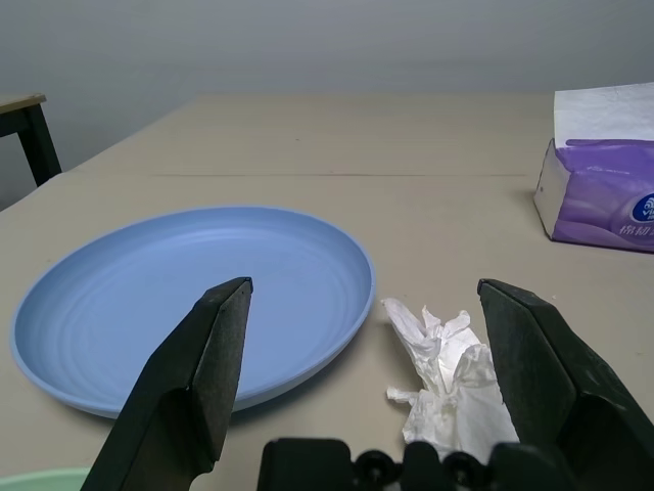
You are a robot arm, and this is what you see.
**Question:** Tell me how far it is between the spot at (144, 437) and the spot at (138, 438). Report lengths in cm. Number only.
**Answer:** 0.1

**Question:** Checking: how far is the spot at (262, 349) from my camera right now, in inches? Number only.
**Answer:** 8.1

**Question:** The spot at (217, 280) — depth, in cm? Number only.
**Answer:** 26.4

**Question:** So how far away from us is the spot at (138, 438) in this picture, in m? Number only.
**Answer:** 0.063

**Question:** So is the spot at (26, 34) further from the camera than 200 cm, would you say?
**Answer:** No.

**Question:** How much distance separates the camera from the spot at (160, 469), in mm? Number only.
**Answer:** 68

